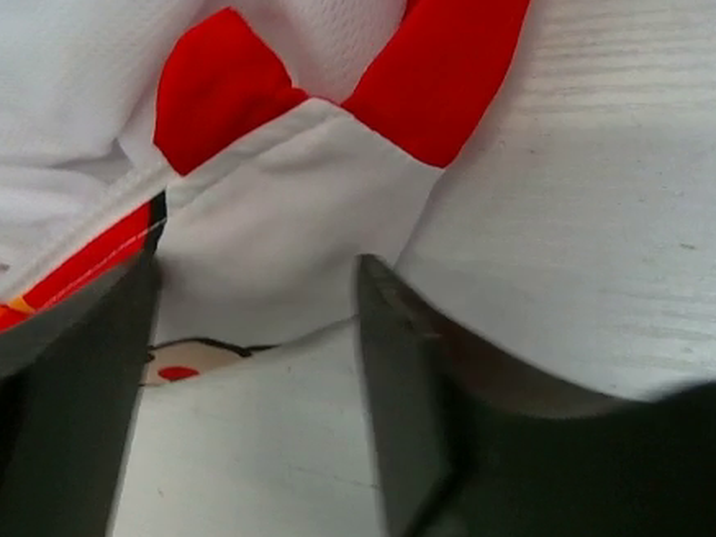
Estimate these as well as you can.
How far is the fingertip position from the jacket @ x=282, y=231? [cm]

about 1.9 centimeters

